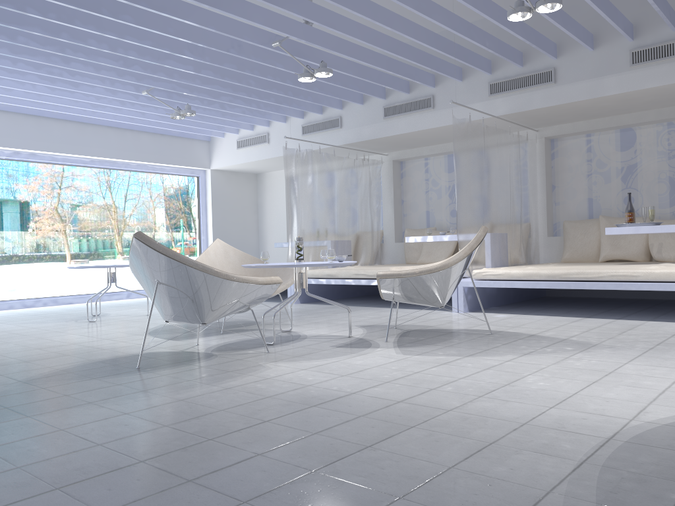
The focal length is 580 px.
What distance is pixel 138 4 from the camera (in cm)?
427

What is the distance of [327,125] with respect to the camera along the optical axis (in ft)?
25.6

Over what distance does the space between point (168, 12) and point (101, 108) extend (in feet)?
10.9

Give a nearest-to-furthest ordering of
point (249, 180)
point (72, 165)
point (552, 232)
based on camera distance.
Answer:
point (552, 232) < point (72, 165) < point (249, 180)

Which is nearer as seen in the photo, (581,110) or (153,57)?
(153,57)

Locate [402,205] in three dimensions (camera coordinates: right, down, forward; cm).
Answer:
(94, -70, 851)

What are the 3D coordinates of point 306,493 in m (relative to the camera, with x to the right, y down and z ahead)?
(-0.08, 0.61, 1.49)

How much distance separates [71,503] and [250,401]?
1004mm

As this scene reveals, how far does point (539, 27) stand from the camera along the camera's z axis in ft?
19.4

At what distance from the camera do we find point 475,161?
5825 mm

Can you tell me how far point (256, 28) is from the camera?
5.14 meters

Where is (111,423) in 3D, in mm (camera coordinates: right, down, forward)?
(-838, 633, 2163)

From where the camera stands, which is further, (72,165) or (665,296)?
(72,165)

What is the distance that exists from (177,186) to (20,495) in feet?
32.8

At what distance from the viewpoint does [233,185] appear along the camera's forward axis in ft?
32.3

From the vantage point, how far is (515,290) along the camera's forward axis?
247 inches

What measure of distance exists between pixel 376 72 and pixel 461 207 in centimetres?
195

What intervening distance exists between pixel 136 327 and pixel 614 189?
5.30m

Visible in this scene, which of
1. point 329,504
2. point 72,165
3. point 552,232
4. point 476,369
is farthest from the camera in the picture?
point 72,165

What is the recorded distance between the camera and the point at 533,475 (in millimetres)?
1561

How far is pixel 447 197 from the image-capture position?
316 inches

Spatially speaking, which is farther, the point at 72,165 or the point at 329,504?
the point at 72,165

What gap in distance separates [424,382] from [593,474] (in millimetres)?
1154
